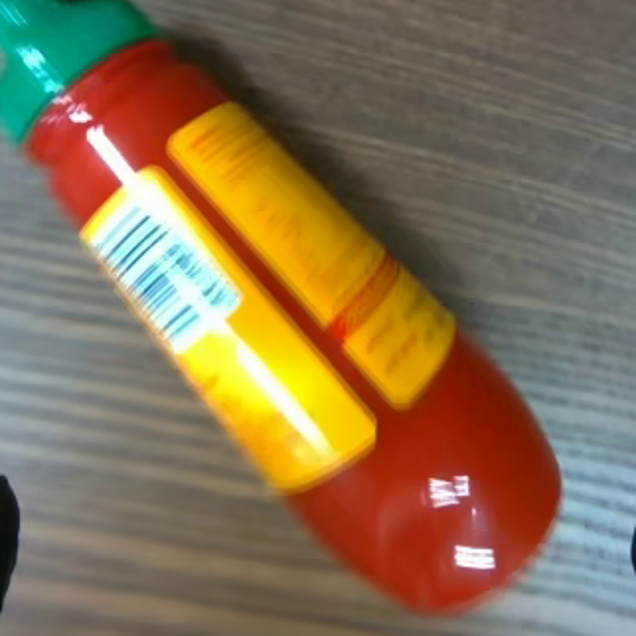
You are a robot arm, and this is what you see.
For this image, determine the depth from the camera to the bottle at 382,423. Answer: The camera is 127 mm from the bottle at 382,423.
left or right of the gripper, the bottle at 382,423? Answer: For the bottle at 382,423, it's right.
